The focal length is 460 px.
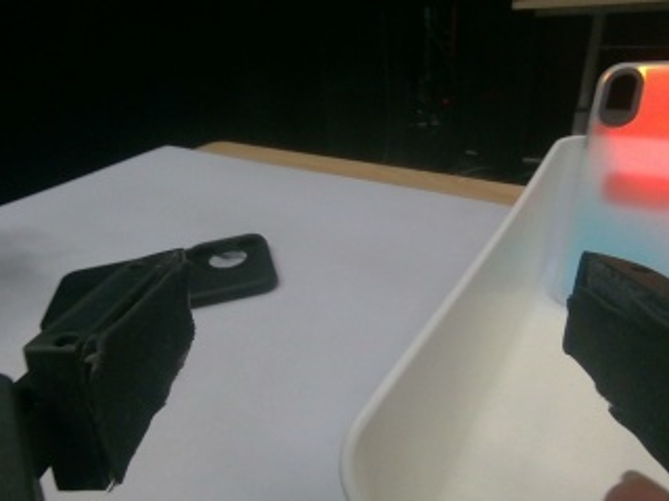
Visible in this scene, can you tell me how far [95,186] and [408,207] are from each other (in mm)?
392

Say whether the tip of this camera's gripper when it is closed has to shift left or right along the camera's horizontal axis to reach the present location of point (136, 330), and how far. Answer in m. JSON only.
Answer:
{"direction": "left", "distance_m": 0.042}

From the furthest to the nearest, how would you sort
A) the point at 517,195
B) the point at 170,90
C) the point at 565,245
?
the point at 170,90 > the point at 517,195 > the point at 565,245

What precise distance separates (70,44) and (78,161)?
284 mm

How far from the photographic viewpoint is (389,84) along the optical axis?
1.496m

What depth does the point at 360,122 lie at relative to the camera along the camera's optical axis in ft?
5.182

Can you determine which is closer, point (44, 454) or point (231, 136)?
point (44, 454)

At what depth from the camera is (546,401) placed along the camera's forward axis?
0.227 meters

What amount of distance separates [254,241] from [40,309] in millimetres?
168

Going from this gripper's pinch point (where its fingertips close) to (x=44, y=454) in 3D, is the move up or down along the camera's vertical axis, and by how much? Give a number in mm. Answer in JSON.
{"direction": "down", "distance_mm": 23}

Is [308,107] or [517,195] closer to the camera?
[517,195]

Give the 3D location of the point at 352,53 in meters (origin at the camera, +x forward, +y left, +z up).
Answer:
(1.464, -0.057, 0.639)

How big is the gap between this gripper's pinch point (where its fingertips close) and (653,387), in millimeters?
60

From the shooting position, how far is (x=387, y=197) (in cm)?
45.8

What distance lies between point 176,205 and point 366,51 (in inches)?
45.63

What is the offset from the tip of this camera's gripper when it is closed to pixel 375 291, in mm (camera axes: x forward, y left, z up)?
(209, -21, -20)

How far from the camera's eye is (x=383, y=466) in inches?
4.95

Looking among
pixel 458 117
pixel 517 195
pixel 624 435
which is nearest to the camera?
pixel 624 435

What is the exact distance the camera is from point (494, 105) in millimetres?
1755

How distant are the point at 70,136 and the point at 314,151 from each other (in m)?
0.808

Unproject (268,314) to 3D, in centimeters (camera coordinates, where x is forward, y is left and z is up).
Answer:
(30.9, 4.5, -4.3)

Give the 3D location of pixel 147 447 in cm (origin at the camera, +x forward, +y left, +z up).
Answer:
(22.4, 9.3, -9.9)

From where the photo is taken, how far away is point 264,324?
30.0 cm

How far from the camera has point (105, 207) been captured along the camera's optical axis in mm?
499

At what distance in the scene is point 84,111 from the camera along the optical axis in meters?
1.161

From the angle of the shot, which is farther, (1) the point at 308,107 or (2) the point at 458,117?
(2) the point at 458,117

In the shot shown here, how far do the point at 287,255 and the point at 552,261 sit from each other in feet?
0.649
